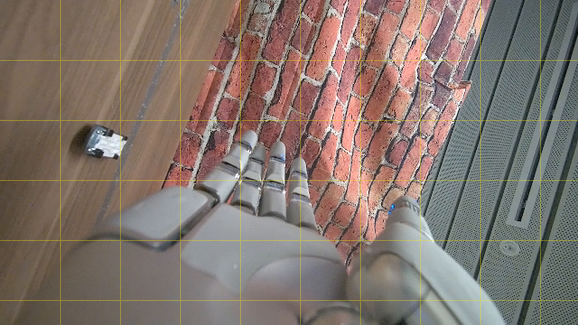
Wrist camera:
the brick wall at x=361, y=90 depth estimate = 0.71 m.
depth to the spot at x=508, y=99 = 1.22 m.
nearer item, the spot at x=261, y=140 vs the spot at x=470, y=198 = The spot at x=261, y=140.
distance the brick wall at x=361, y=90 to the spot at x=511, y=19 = 1.55 m.
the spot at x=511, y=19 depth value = 1.36 m.
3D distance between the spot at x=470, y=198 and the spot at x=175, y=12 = 1.59 m.
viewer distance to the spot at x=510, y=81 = 1.24 m.
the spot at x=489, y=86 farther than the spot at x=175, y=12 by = 1.03 m.
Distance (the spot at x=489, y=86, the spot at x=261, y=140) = 1.62 m.
